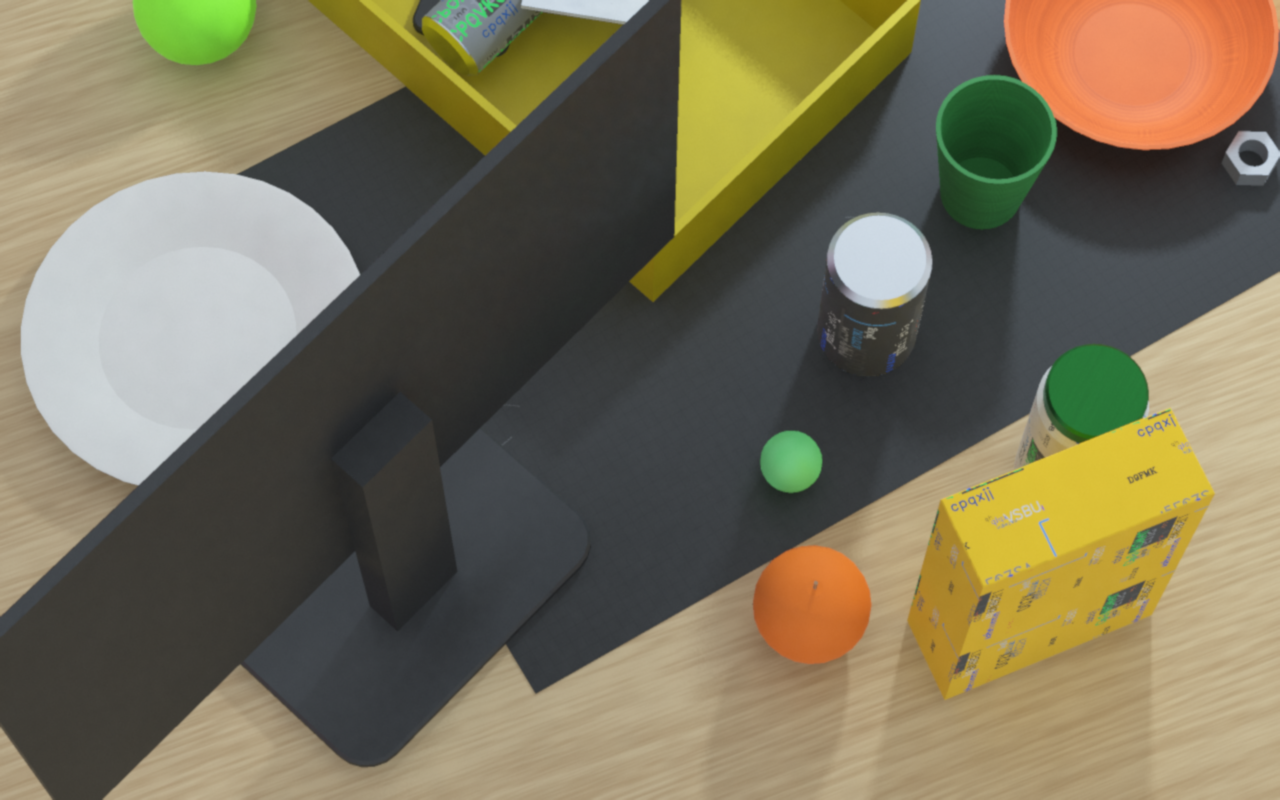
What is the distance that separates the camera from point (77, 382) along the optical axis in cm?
202.1

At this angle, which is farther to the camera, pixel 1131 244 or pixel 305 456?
pixel 1131 244

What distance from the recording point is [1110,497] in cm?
175.8

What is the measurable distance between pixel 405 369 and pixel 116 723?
26.0 cm

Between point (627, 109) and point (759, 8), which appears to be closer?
point (627, 109)

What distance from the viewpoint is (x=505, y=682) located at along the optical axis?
1958mm

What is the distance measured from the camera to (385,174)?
2.09m

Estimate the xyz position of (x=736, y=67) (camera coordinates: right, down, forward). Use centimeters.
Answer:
(6.6, -22.9, 211.5)

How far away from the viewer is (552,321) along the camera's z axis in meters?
1.87

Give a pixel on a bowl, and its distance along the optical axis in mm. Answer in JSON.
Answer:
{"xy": [1144, 64], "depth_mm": 2116}

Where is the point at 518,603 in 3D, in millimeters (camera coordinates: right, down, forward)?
(-78, 130, 1966)

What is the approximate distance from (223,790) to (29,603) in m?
0.44

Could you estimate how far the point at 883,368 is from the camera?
2.02m

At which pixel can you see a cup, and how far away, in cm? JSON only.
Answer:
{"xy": [991, 147], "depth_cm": 207.7}

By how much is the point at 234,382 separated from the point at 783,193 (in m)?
0.39

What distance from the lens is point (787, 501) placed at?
2002mm

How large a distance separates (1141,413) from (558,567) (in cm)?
38.6

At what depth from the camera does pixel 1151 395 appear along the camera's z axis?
2.03 meters
